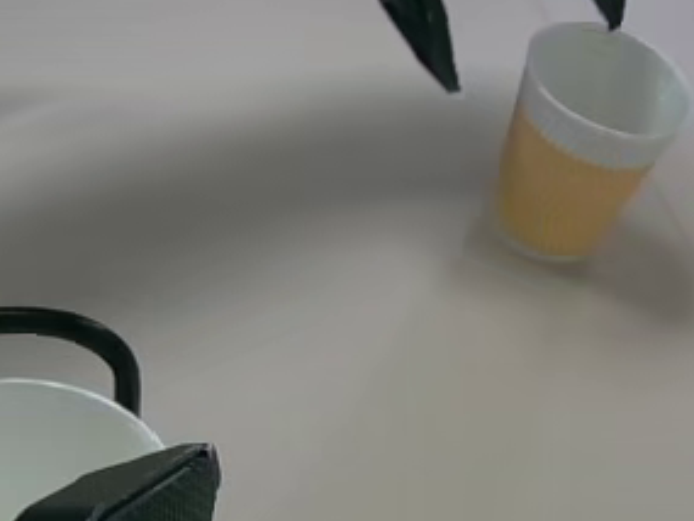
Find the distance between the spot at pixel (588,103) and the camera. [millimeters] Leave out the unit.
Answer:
425
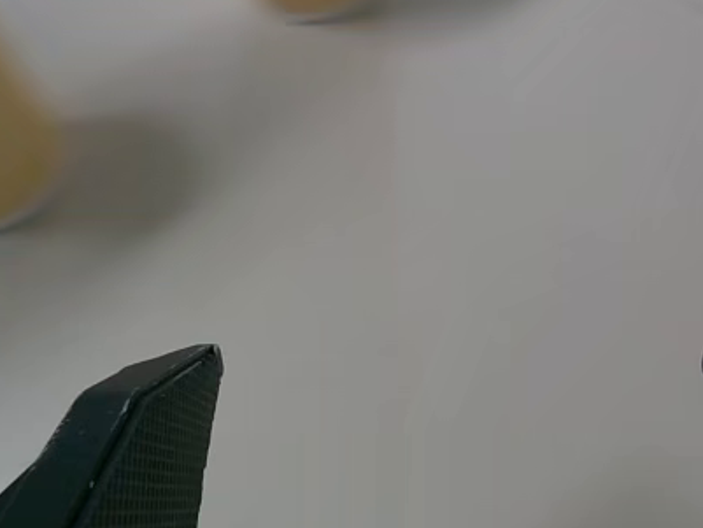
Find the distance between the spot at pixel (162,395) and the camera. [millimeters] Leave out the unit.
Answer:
79
